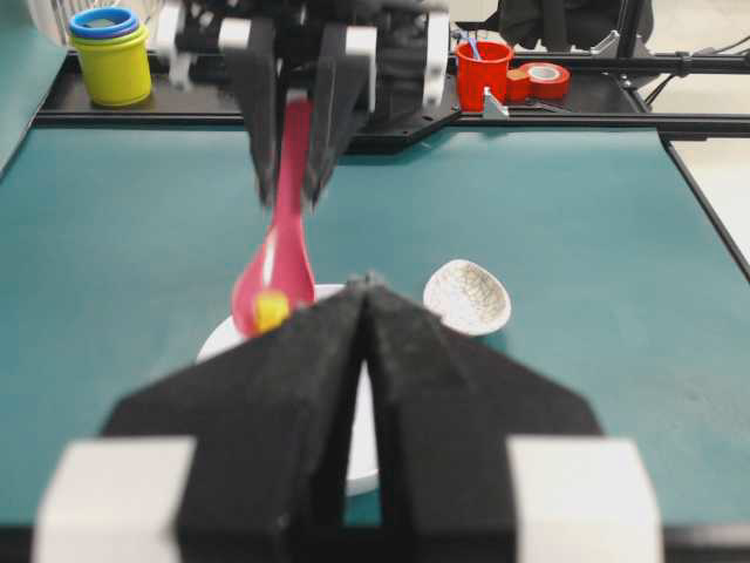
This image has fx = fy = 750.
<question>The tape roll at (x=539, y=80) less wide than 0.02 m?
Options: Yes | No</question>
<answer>No</answer>
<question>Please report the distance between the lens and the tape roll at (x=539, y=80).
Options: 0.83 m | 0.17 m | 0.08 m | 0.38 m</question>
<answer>0.83 m</answer>
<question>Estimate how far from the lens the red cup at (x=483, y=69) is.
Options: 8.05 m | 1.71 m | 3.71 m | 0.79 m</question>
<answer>0.79 m</answer>
